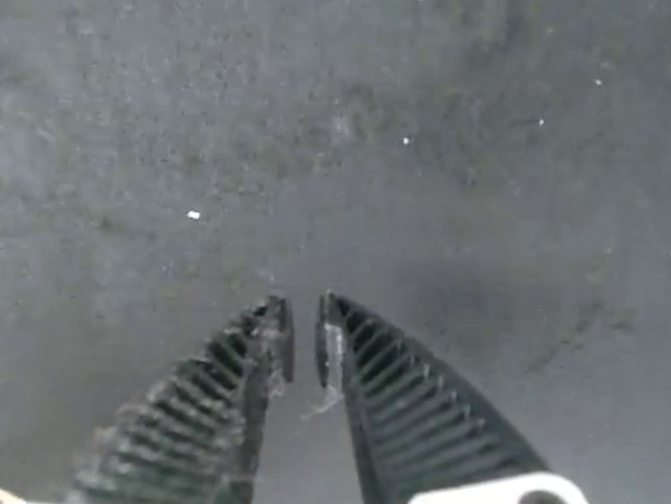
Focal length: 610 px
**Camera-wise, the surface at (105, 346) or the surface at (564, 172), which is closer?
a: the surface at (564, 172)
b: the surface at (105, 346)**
a

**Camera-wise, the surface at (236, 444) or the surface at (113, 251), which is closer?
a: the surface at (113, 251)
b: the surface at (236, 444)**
b

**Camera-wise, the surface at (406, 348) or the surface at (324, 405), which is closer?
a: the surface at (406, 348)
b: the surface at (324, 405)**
a

